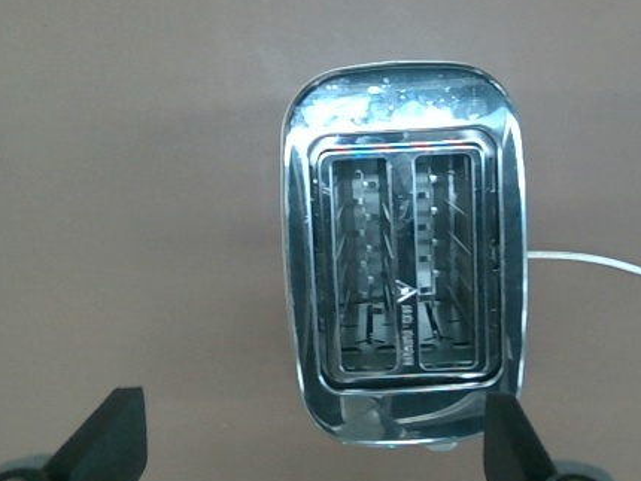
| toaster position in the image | (400, 261) |
